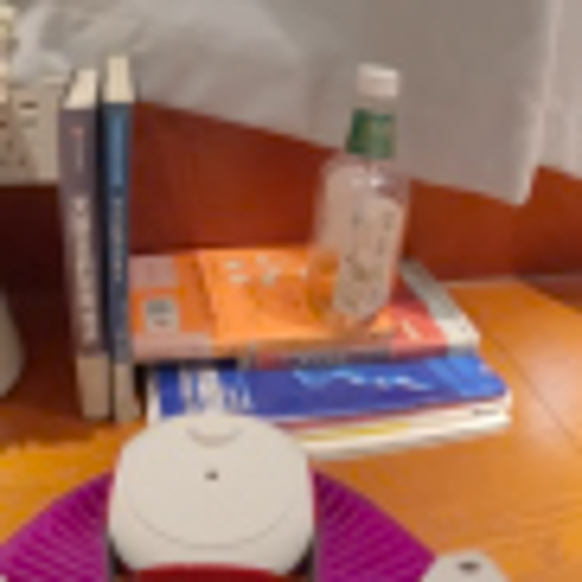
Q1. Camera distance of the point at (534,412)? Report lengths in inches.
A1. 18.3 in

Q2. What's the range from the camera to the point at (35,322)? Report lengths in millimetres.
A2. 489 mm

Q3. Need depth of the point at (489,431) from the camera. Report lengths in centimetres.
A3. 44.1 cm

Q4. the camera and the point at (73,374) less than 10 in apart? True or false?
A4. False

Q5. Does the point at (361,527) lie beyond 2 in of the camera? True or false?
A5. True

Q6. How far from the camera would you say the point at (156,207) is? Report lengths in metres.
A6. 0.507 m

